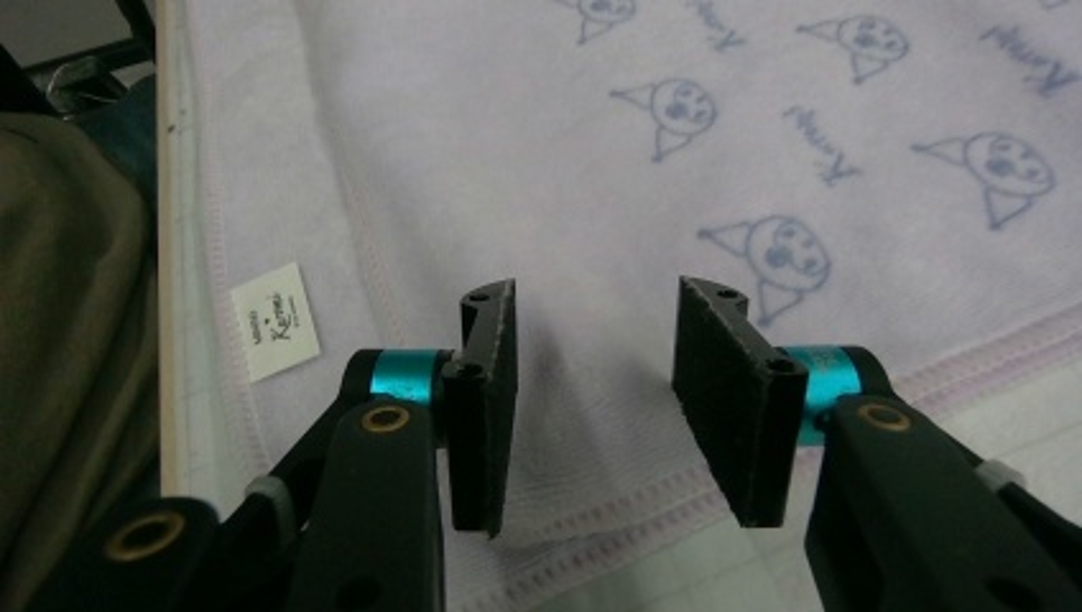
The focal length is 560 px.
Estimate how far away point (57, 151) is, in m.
0.28
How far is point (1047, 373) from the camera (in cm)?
13.4
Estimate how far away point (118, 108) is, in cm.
34.1
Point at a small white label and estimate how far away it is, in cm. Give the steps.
Position in the image: (279, 320)
Endpoints: (241, 330), (310, 313)
Apparent size = sqrt((310 - 241)^2 + (330 - 313)^2) = 71 px
Physical size ≈ 2.3 cm
Distance = focal length * physical size / apparent size = 560 * 2.3 / 71 = 18.1 cm
